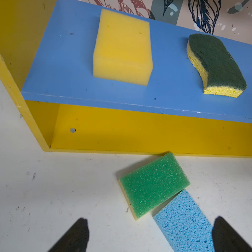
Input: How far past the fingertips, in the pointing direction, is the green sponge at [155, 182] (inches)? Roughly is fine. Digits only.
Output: 6
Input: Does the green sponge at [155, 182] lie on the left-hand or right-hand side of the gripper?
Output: right
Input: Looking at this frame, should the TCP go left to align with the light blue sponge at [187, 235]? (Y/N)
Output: N
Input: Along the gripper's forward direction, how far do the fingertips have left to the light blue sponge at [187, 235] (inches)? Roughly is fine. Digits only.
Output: 4
